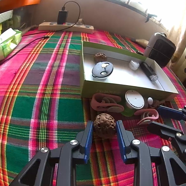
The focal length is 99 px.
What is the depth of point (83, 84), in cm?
12.7
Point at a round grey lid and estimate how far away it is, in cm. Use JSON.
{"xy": [102, 69], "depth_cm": 17.7}
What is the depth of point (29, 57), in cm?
16.8
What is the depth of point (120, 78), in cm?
21.2
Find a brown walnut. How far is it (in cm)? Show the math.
Location: (104, 125)
Endpoints: (103, 113), (105, 139)
Apparent span = sqrt((105 - 103)**2 + (139 - 113)**2) = 26 px
Physical span ~ 3.1 cm
Distance = focal length * physical span / apparent span = 99 * 3.1 / 26 = 11.8 cm
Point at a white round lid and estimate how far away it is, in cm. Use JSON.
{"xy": [134, 100], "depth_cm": 14.0}
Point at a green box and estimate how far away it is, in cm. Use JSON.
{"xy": [120, 88], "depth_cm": 14.5}
